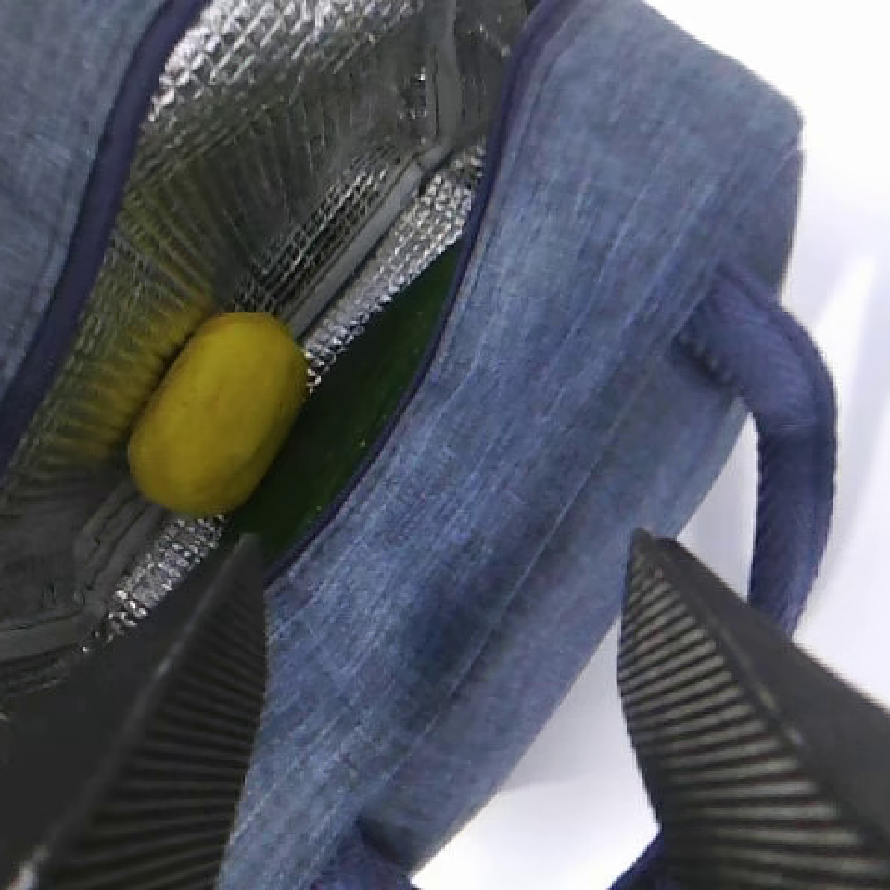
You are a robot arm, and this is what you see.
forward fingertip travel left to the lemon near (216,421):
5.4 in.
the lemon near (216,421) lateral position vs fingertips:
Left: 2.4 in.
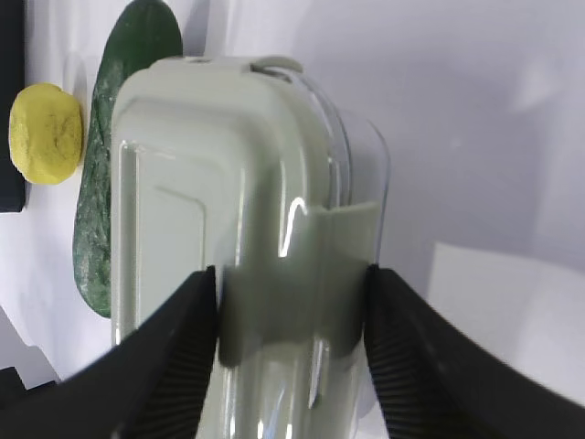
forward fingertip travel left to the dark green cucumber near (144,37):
4.3 in.
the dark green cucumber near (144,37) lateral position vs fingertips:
Left: 2.4 in.
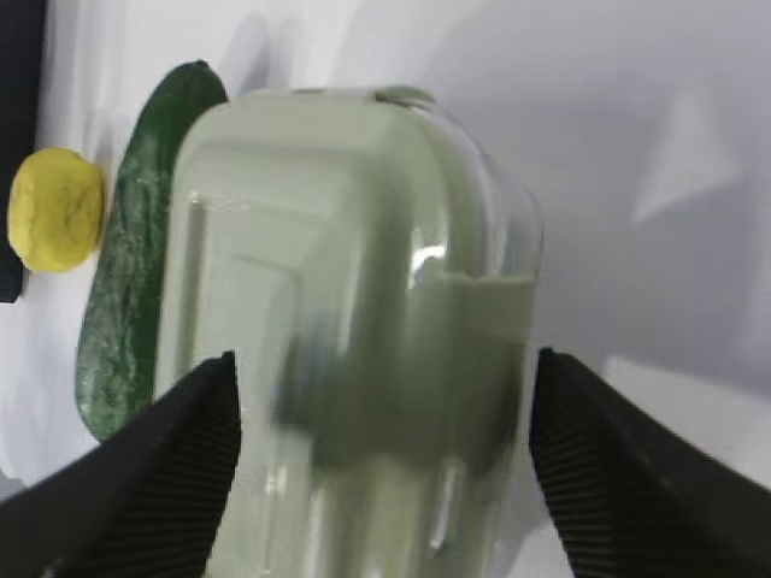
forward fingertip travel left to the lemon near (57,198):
8.2 in.
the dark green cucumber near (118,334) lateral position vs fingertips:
Left: 4.2 in.
